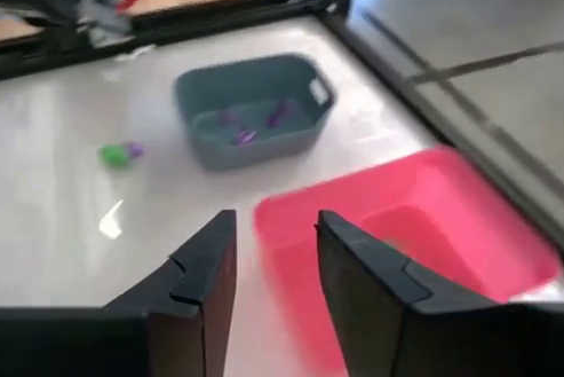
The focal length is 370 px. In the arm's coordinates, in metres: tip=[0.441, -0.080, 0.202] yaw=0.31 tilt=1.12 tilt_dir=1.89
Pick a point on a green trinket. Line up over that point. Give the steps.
Green trinket: pixel (122, 154)
Where the gripper would land: below the image
Error right in the image ≈ -0.149 m
Error up in the image ≈ 0.221 m
Image right, in the arm's axes = (cos(yaw), sin(yaw)) = (cos(0.31), sin(0.31)) = (0.952, 0.305)
Image up, in the arm's axes = (-sin(yaw), cos(yaw)) = (-0.305, 0.952)
Move = error right * image right + error up * image up = -0.149 * (0.952, 0.305) + 0.221 * (-0.305, 0.952) = (-0.209, 0.165) m
New position = tip + move = (0.441, -0.080) + (-0.209, 0.165) = (0.232, 0.085) m
Length of the move = sqrt((-0.209)^2 + 0.165^2) = 0.266 m
Lined up already (within 0.02 m)? 0.266 >= 0.02, so no
